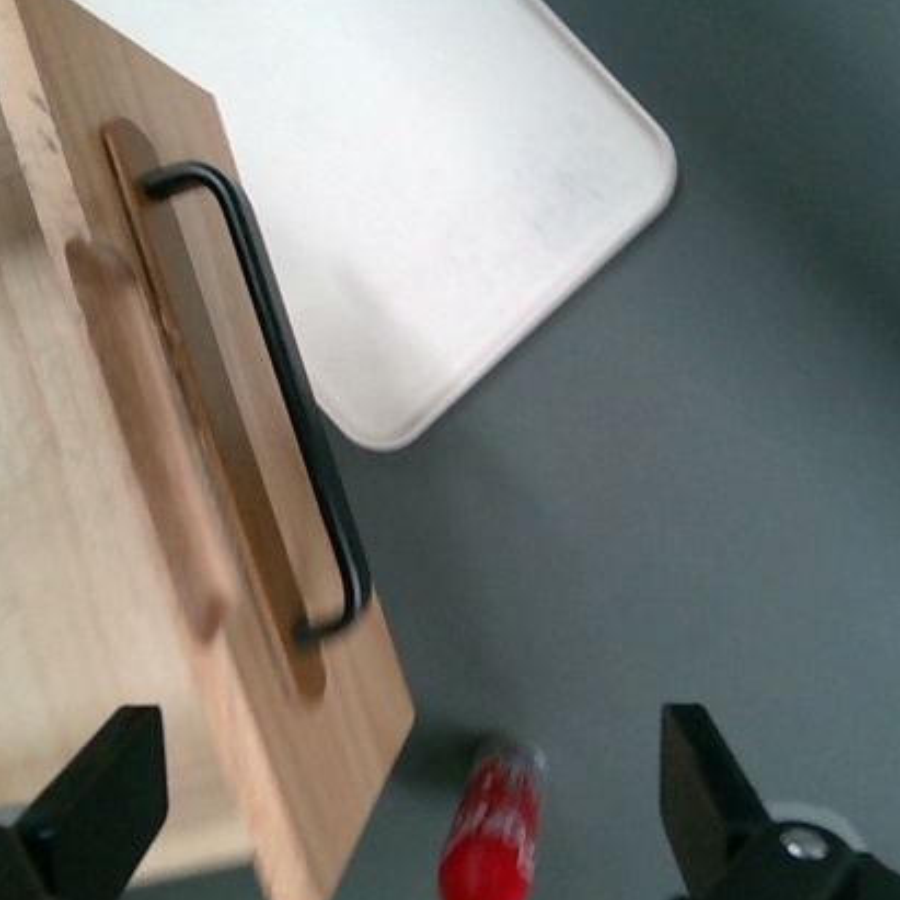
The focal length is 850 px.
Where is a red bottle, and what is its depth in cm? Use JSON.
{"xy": [487, 857], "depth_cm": 45.2}
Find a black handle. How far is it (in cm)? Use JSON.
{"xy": [176, 178], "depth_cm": 24.0}
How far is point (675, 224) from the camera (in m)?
0.508
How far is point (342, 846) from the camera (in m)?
0.259
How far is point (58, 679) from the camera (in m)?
0.348
